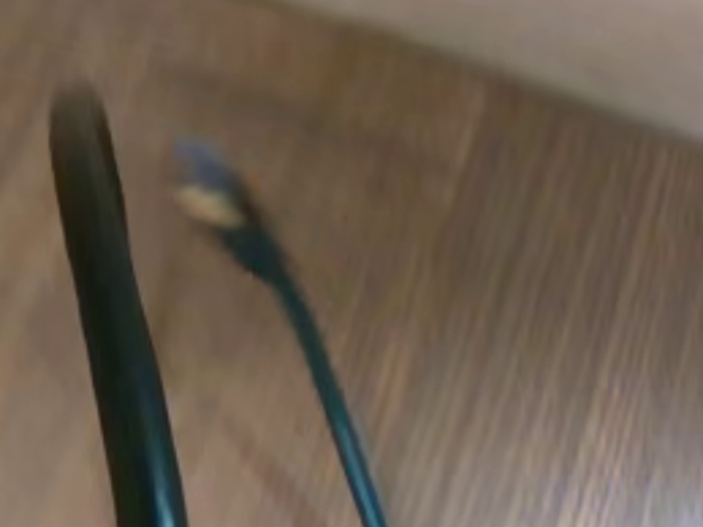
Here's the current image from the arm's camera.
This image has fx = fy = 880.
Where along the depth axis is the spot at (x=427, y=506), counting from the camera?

23.6 cm

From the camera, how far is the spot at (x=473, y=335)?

25.7 cm

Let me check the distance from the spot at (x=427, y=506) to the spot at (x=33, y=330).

11.4 cm

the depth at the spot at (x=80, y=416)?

22.2 cm

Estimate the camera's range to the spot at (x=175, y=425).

22.7 cm

